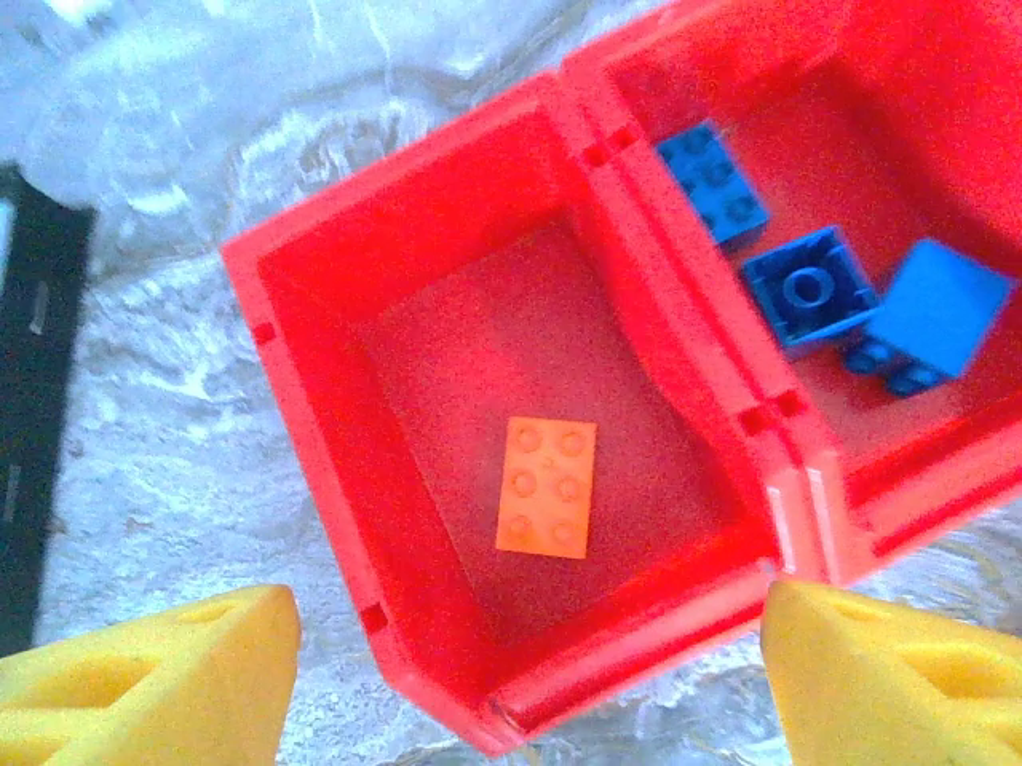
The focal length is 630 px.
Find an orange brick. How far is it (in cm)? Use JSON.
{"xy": [548, 458], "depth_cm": 22.4}
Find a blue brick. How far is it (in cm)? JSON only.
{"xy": [942, 304], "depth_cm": 20.2}
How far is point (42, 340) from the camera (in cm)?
26.9
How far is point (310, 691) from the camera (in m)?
0.242
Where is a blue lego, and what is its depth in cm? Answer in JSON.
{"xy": [697, 158], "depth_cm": 23.9}
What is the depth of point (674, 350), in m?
0.178
